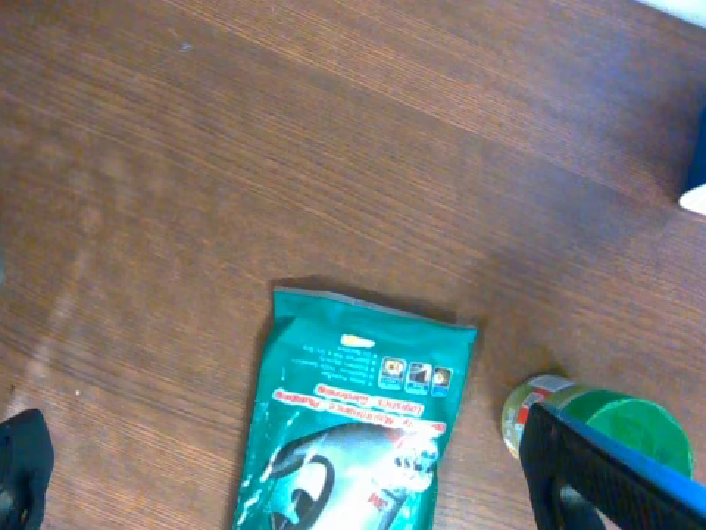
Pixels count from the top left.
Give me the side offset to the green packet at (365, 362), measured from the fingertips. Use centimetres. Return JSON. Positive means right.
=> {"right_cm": 5.0}
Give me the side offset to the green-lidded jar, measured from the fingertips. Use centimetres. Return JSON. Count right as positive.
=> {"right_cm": 18.5}
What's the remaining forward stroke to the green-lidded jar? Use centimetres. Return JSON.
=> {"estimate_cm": 12.3}
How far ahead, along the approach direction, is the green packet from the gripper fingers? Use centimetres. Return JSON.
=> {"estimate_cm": 18.1}
